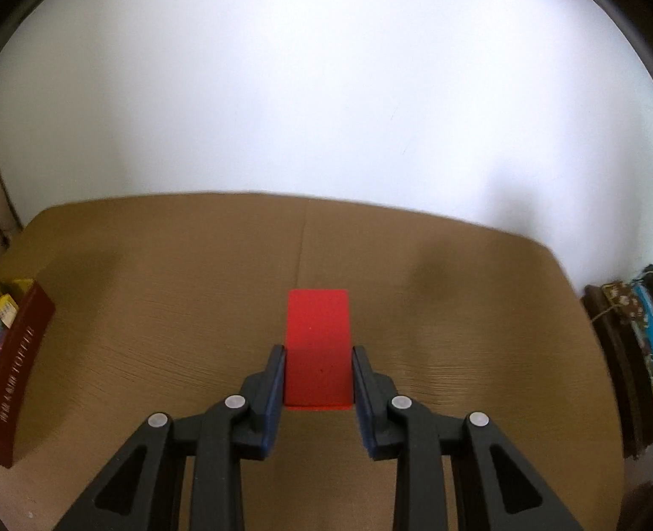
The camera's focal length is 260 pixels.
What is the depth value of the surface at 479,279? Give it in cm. Its depth is about 27.3cm.
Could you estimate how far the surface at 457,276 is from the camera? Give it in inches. 10.8in.
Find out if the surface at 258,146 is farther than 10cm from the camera yep
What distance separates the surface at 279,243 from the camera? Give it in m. Estimated at 0.288m.
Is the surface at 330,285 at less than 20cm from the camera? nope
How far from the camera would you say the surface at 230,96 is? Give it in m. About 0.274m from the camera.
